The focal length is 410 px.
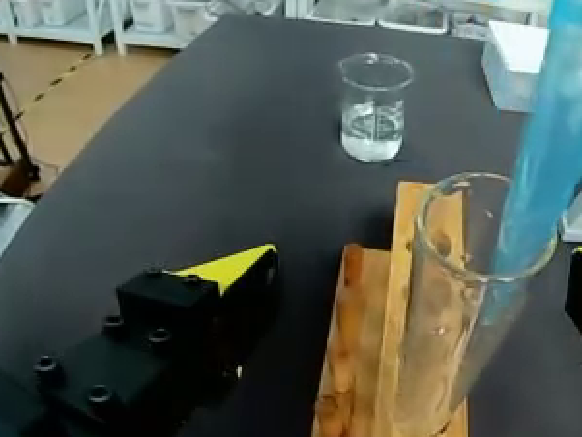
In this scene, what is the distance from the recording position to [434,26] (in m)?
1.739

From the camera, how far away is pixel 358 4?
1858mm

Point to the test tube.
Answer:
(447, 337)

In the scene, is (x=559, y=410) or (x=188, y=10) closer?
(x=559, y=410)

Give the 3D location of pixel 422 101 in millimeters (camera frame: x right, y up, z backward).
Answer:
(149, 133, -435)

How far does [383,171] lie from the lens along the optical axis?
1.196 feet

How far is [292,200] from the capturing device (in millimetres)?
349

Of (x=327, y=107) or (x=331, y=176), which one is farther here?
(x=327, y=107)

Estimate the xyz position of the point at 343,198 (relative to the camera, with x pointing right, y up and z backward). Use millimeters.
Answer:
(44, 18, -346)

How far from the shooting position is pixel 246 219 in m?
0.338

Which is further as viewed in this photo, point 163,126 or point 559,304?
point 163,126

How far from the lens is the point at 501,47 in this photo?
1.281ft

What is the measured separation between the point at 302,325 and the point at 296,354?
22 millimetres

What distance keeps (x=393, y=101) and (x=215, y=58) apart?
30.8cm

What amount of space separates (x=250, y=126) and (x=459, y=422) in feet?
1.125

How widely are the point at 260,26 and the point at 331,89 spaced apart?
0.228 metres

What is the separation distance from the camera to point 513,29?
42.4cm

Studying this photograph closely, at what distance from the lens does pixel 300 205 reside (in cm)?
34.4
